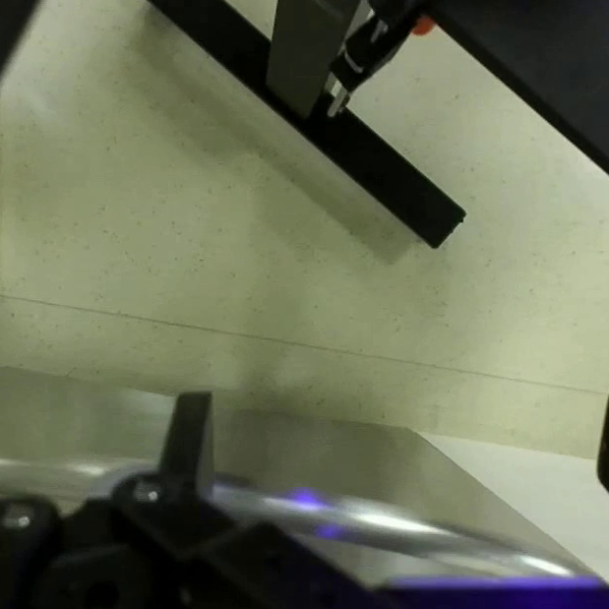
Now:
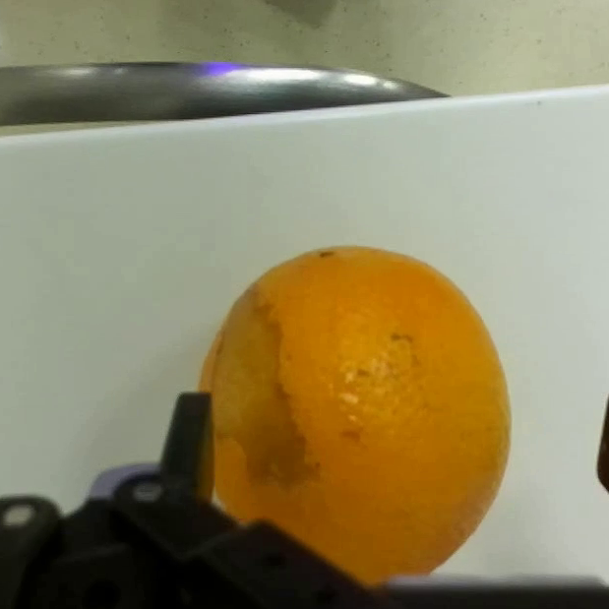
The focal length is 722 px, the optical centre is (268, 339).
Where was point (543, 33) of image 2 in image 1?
[579, 318]
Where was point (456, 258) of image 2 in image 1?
out of view
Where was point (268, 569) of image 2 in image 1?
on the gripper
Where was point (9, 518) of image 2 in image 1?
on the gripper
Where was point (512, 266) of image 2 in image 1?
out of view
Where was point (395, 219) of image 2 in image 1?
out of view
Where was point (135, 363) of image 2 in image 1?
out of view
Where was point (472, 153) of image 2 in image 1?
out of view
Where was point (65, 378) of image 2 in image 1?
out of view
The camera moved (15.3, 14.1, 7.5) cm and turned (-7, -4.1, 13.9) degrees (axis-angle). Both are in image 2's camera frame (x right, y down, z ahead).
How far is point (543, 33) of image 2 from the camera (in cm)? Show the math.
Match in image 1: (579, 318)
Lens distortion: small
With the camera's turn undone = (579, 318) rotated by (7, 4.1, -13.9) degrees = (622, 143)
Disparity in y = 143 - 33 = 110 px
Pixels from centre = 143 - 339 = -196 px
Depth = (focal length * move down - pixels from centre * move ahead) / disparity = (722 * 14.1 - (-196) * 7.5) / 110 = (10180.2 - (-1470)) / 110 = 11650.2 / 110 = 105.9 cm
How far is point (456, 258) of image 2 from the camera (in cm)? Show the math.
Match in image 1: out of view, so can't triangulate
Estimated depth ~ 23.7 cm
